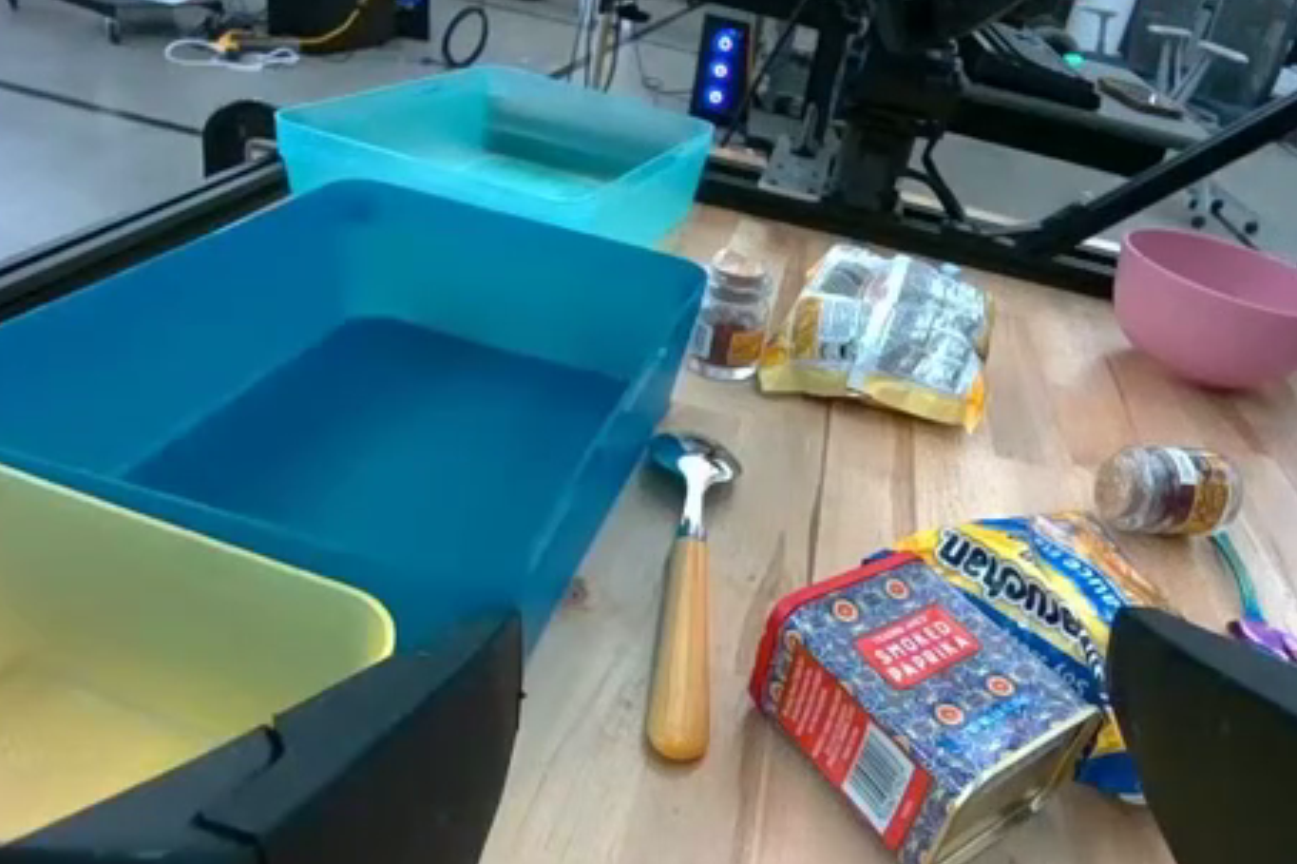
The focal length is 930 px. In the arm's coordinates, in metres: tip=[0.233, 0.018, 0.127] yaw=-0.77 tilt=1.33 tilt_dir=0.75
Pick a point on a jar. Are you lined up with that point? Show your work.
Jar: pixel (1167, 489)
Where the gripper would land if lowered straight down: below the picture
Offset right in the picture: about 0.211 m
Offset up in the picture: about 0.267 m
Picture right, in the arm's axes = (cos(yaw), sin(yaw)) = (cos(-0.77), sin(-0.77)) = (0.718, -0.696)
Picture up, in the arm's axes = (-sin(yaw), cos(yaw)) = (0.696, 0.718)
Move = offset right * picture right + offset up * picture up = 0.211 * (0.718, -0.696) + 0.267 * (0.696, 0.718) = (0.337, 0.045) m
Target = tip + move = (0.233, 0.018) + (0.337, 0.045) = (0.570, 0.063) m
Length of the move = sqrt(0.337^2 + 0.045^2) = 0.340 m
Lined up (within 0.02 m)? 0.340 >= 0.02, so no
